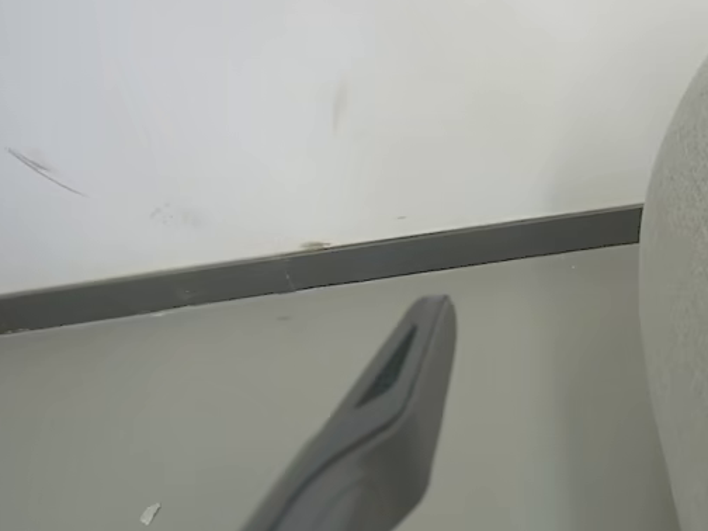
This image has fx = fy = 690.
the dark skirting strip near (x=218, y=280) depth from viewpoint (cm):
71.5
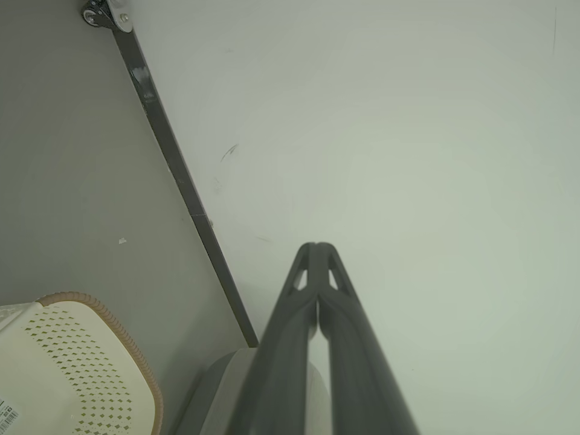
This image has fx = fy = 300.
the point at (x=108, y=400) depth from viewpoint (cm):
47.1
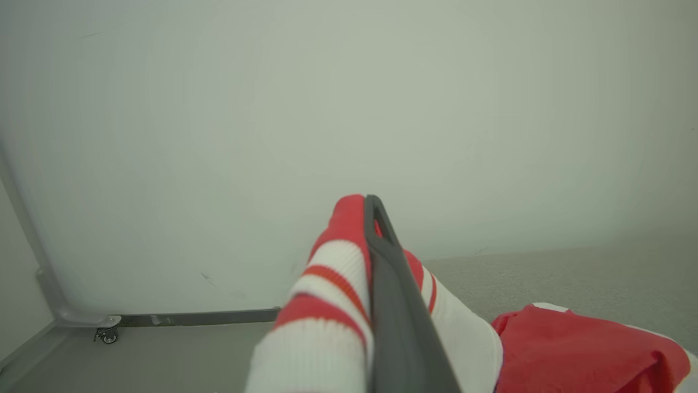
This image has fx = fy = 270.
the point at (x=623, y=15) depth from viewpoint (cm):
54.8
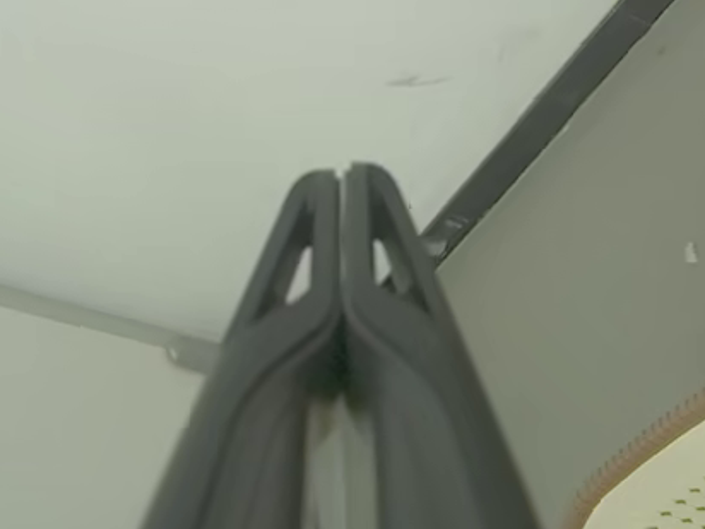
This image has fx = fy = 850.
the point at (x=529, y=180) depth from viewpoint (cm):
88.3
